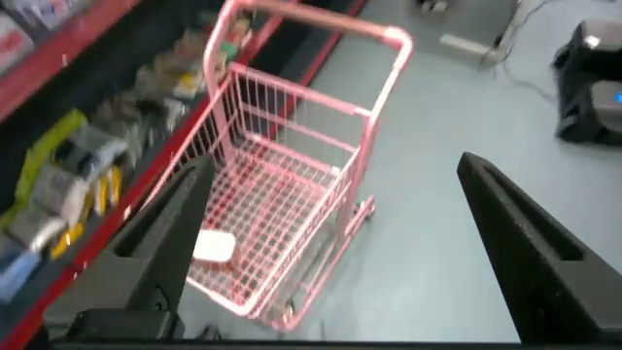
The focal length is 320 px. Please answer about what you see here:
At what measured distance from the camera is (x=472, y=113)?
1562mm

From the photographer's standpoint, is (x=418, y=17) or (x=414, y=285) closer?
(x=414, y=285)

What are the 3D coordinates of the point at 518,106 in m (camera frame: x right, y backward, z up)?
(1.051, -1.559, 0.355)

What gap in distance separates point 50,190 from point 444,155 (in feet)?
4.876

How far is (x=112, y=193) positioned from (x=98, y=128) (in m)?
0.233

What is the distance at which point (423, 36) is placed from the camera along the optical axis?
179.9 cm

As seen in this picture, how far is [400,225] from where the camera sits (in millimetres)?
1344

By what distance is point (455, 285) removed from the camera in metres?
1.225

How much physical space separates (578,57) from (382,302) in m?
1.451

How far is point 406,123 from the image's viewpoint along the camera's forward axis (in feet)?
5.116

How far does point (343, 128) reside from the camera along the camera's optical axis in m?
1.572

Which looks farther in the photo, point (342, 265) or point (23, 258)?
point (342, 265)

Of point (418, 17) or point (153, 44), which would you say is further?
point (418, 17)

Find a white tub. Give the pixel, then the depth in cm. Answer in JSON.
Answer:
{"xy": [214, 248], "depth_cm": 66.7}

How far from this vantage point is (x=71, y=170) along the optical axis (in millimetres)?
924

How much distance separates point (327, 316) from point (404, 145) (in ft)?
2.734

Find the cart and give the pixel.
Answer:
(292, 185)

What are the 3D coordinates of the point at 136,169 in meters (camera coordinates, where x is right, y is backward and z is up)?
(-0.509, -0.979, 0.027)

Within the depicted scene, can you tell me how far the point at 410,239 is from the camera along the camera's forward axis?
1.314m
